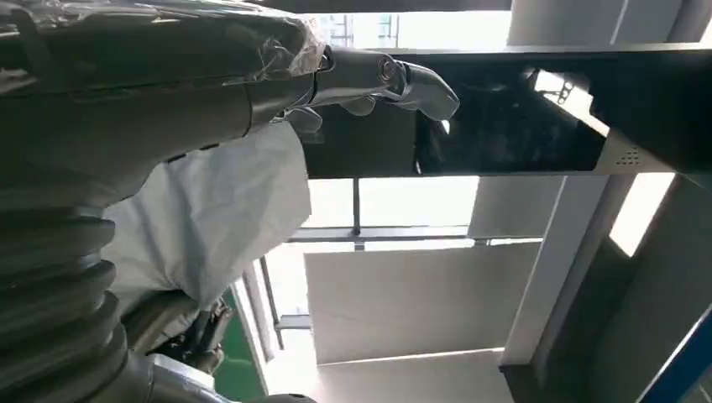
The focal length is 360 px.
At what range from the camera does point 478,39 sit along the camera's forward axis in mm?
2518

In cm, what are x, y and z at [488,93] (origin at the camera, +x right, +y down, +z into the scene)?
(14.4, -12.5, 41.0)

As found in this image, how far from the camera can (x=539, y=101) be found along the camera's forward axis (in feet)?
1.37

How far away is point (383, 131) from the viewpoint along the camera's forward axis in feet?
1.37

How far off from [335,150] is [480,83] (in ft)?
0.60

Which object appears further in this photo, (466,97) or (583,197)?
(583,197)

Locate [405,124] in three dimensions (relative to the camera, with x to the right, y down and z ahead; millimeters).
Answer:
(51, -91, 416)

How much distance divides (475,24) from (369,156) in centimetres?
248.9

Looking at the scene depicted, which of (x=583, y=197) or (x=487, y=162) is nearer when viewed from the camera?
(x=487, y=162)

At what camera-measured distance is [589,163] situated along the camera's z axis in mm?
452

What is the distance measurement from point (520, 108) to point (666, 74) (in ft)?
0.54

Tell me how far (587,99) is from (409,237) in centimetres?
262.5

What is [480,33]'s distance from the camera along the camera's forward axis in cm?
249.7

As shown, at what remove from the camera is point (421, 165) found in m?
0.44

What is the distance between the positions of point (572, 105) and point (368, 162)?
0.25m

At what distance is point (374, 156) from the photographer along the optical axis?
43.2 cm

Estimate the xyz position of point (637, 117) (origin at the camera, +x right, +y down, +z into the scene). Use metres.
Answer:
(0.331, -0.103, 0.427)

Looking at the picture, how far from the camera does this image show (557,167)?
455mm

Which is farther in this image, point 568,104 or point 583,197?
point 583,197

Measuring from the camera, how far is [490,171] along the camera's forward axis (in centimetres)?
45.0

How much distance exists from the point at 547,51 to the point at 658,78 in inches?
5.37
